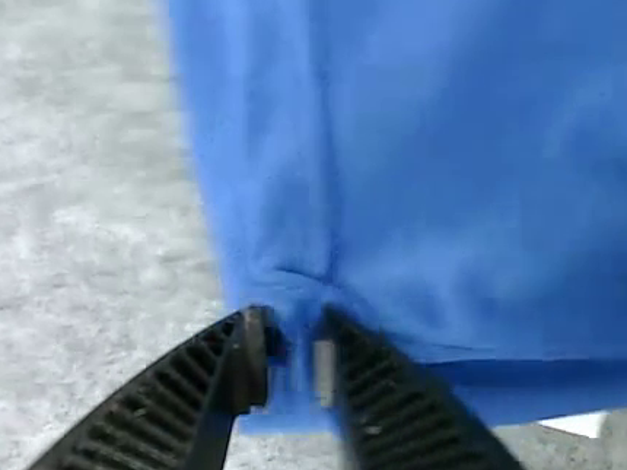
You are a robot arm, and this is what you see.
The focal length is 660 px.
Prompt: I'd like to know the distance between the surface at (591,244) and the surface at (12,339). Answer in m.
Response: Approximately 0.131 m

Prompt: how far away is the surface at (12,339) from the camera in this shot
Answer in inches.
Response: Approximately 6.1 in

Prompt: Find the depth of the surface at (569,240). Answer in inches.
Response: Approximately 5.5 in

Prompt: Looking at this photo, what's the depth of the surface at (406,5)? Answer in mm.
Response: Approximately 124 mm

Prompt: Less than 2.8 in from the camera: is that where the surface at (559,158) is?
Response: No

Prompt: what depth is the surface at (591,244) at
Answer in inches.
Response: Approximately 5.5 in

